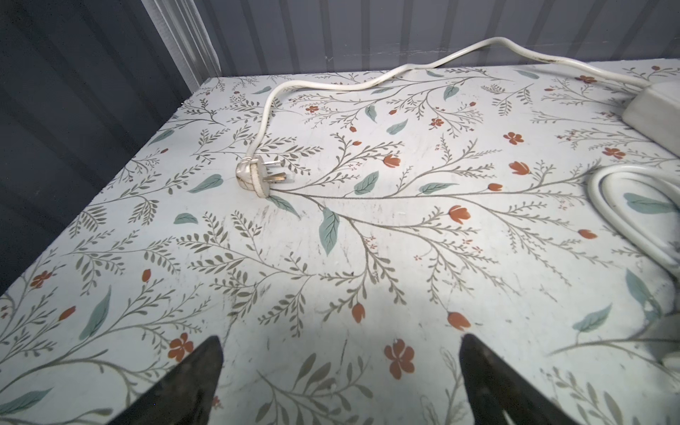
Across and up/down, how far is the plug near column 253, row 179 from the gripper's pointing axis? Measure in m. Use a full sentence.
The in-plane displacement from the gripper axis to the plug near column 253, row 179 amounts to 0.065 m left and 0.026 m up.
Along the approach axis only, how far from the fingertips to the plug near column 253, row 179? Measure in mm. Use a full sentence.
To be level with the plug near column 253, row 179, the gripper must still advance 115 mm.
